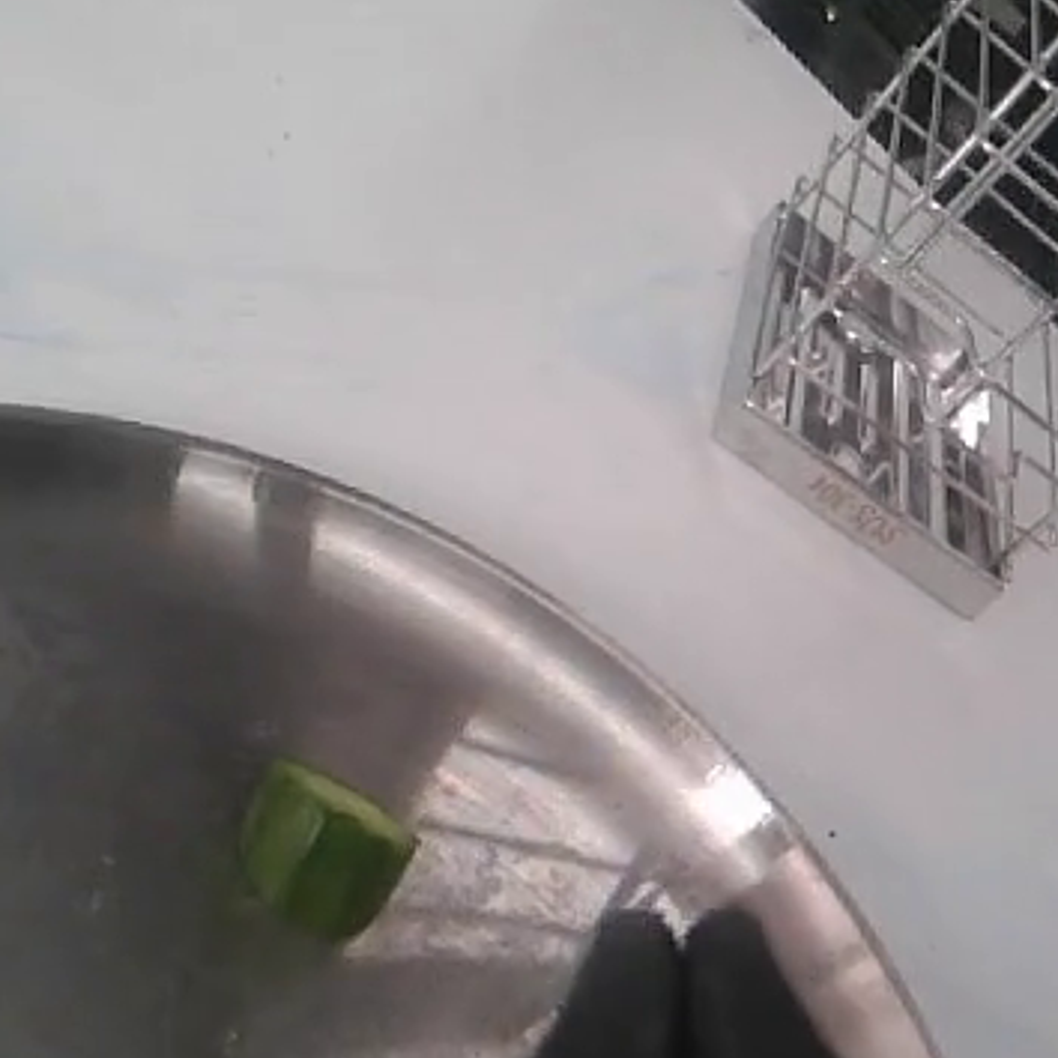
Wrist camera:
**Question:** Find the depth of the green vegetable chunk seen at x=327, y=847. No need to be exact. Reply in plain English.
**Answer:** I'd say 9 in.

**Question:** Before I do anything, I need to know how wide the green vegetable chunk seen at x=327, y=847 is. No need to be exact. Reply in plain English.
**Answer:** I'd put it at 1 in.

